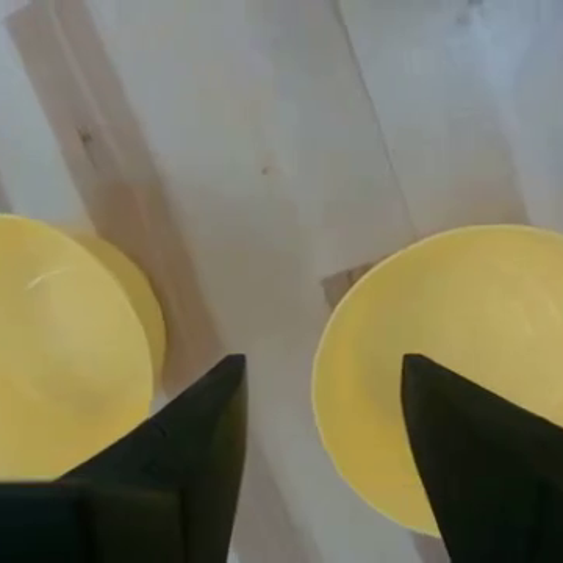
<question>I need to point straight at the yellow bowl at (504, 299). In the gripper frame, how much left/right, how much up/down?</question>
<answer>Move 82 millimeters to the right and 22 millimeters down.</answer>
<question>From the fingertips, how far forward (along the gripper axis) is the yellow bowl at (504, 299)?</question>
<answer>The yellow bowl at (504, 299) is 92 millimeters ahead.</answer>
